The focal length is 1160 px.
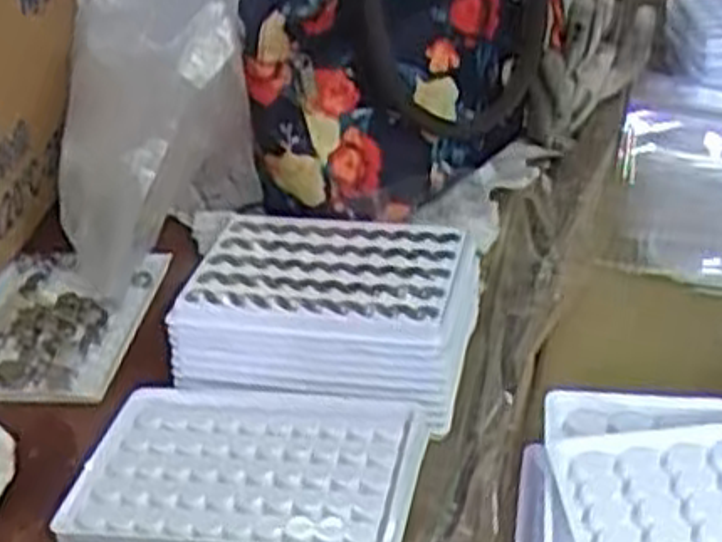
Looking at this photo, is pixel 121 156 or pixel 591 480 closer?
pixel 591 480

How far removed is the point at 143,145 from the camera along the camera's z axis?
0.599 meters

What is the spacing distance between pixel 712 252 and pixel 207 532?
10.61 inches

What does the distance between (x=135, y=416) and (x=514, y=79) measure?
0.325 m

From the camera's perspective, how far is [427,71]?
0.634 m

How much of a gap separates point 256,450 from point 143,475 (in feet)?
0.149

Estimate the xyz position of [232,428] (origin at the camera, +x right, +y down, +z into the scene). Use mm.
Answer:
(-54, 66, 487)

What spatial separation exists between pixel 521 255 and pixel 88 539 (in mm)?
269

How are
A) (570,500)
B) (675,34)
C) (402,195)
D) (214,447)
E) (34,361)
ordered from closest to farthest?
(570,500) → (214,447) → (34,361) → (402,195) → (675,34)

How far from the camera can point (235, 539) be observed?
16.95 inches

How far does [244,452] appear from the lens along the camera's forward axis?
1.559 feet

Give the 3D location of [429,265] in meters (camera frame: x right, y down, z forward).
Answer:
(0.031, -0.002, 0.535)

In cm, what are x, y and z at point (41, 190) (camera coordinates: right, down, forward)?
(-18.7, -4.7, 68.0)

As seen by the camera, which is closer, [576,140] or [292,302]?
[292,302]

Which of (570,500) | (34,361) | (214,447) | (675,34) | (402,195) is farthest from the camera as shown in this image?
(675,34)

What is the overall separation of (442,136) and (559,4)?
6.39 inches

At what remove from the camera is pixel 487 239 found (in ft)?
2.102

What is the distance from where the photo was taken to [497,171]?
679 millimetres

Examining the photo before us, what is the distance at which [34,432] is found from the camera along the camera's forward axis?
0.540m

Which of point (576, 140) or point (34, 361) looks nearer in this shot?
point (34, 361)

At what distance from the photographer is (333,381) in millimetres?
501

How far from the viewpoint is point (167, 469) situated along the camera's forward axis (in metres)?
0.469

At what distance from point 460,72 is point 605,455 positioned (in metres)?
0.315
